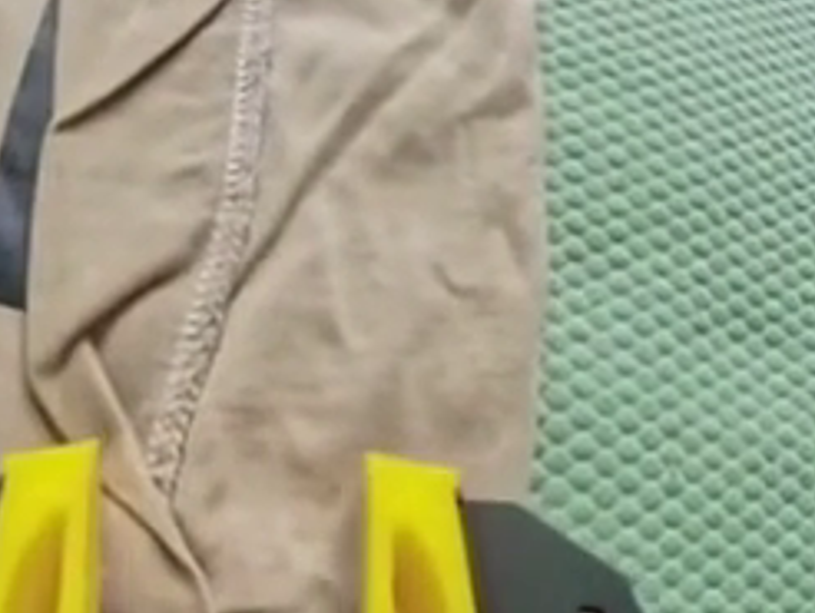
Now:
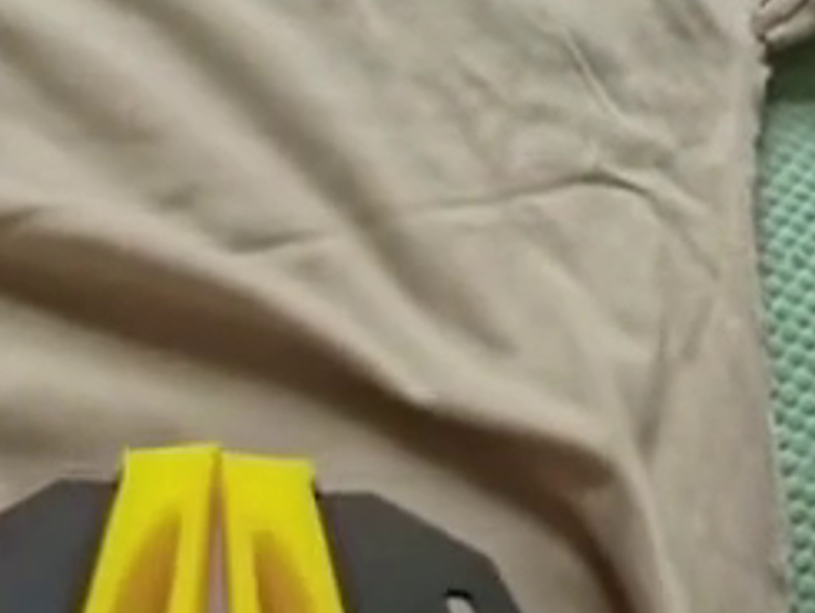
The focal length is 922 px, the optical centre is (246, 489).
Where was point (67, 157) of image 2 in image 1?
out of view
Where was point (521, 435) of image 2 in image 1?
out of view
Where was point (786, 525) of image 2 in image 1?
out of view
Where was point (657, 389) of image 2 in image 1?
out of view
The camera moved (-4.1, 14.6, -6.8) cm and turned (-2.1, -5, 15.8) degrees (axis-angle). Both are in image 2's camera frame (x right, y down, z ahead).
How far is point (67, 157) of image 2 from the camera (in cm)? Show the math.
In image 1: out of view, so can't triangulate
Depth by eye ≈ 23.6 cm
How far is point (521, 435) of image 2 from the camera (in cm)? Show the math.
In image 1: out of view, so can't triangulate
Depth by eye ≈ 21.4 cm
